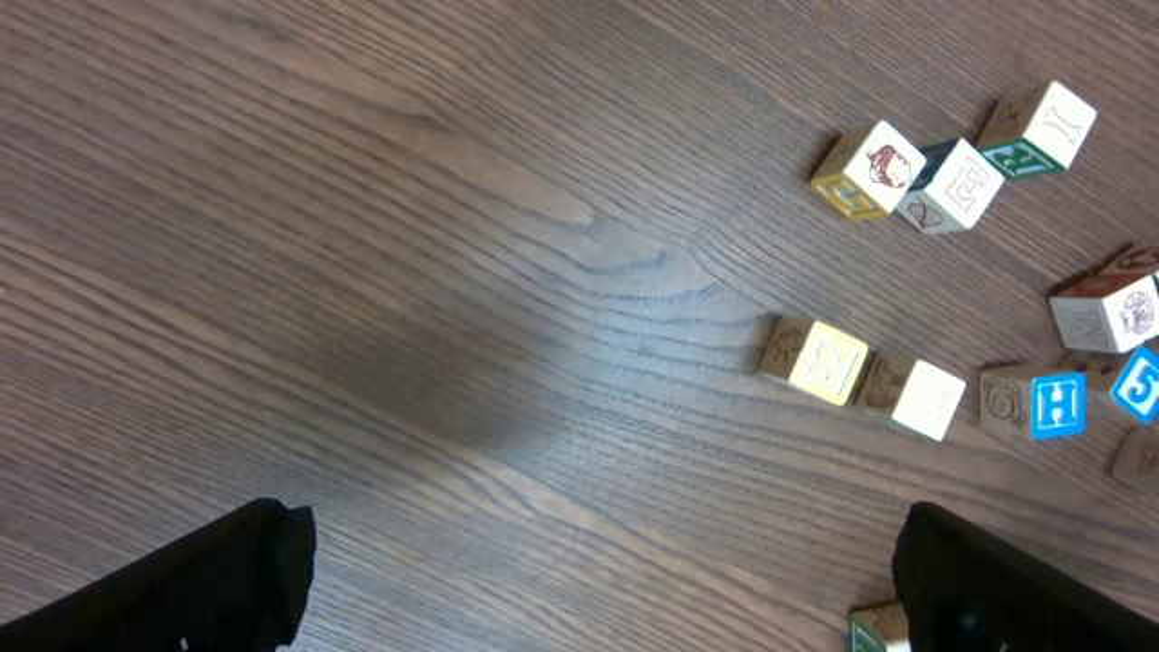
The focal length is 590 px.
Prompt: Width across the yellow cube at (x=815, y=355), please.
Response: 4.2 centimetres

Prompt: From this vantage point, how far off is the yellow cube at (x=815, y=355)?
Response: 26.1 centimetres

